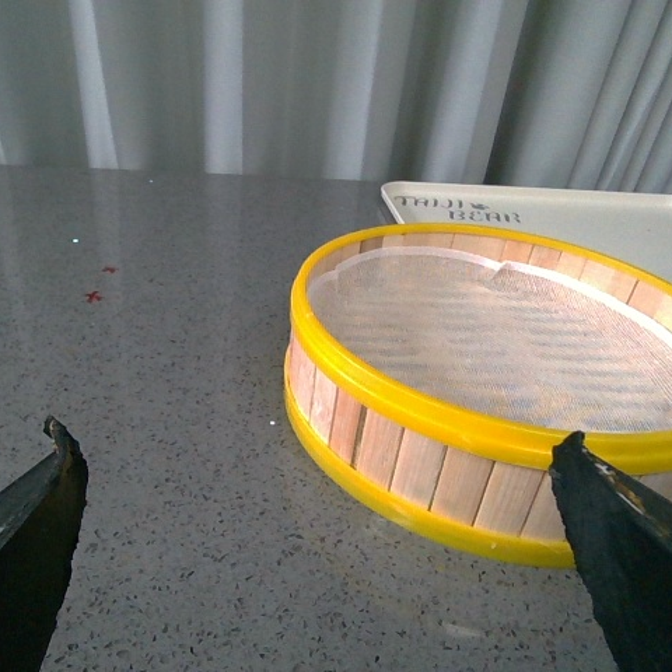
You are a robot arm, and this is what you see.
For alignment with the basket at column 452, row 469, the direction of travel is right.
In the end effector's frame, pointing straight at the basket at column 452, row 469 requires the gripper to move down.
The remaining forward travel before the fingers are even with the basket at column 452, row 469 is 8.5 cm.
